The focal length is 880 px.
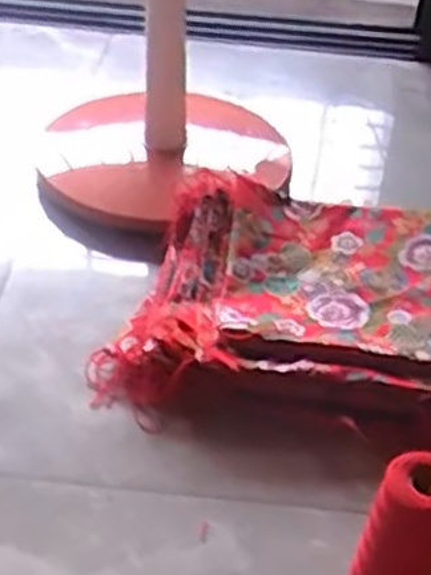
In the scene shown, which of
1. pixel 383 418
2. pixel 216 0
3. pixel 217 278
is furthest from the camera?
pixel 216 0

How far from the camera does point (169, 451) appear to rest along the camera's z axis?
0.68 m

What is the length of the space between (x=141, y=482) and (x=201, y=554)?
2.94 inches

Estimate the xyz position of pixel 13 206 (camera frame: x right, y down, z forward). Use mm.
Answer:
(-316, -124, 1412)

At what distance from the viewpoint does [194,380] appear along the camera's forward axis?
70.8cm

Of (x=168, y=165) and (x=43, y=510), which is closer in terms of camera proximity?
(x=43, y=510)

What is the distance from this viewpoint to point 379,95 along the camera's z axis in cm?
125.4

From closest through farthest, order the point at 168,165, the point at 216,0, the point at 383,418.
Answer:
the point at 383,418
the point at 168,165
the point at 216,0

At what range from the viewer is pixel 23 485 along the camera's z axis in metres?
0.64

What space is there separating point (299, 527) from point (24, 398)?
244mm

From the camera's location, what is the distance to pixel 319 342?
0.71 metres

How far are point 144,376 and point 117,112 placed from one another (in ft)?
1.36

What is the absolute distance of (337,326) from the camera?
0.75m

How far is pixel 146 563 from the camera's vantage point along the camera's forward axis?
0.59 metres

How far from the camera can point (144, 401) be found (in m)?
0.71

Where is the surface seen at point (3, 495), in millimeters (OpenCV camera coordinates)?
(-153, 151, 630)

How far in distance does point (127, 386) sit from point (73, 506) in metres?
0.12

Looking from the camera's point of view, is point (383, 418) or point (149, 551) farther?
point (383, 418)

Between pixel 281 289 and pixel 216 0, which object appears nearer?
pixel 281 289

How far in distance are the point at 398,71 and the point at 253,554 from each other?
0.82 m

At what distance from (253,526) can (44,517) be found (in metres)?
0.15

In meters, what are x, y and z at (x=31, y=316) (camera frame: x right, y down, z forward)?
(-0.163, 0.027, 0.788)

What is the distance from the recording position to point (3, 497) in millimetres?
629
